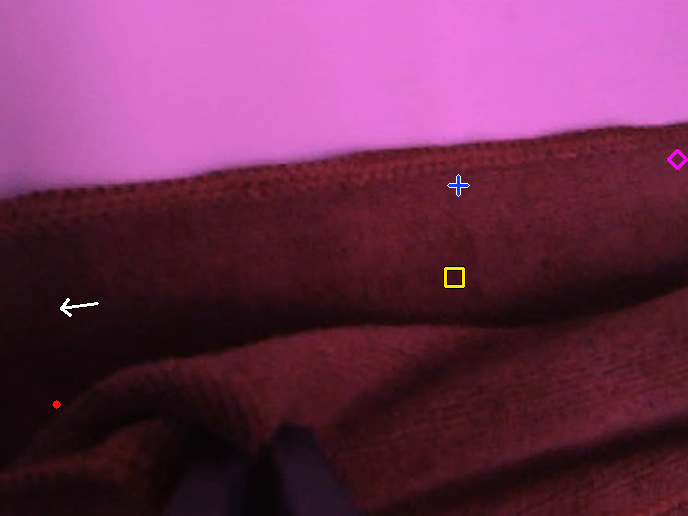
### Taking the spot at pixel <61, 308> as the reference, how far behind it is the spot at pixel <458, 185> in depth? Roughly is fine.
approximately 4cm

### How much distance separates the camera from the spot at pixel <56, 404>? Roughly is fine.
approximately 14cm

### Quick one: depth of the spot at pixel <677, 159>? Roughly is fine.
approximately 22cm

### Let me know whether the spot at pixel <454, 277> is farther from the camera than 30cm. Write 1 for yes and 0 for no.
0

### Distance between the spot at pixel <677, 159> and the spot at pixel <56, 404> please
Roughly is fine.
approximately 15cm

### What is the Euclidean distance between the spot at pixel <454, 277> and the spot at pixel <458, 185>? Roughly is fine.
approximately 2cm

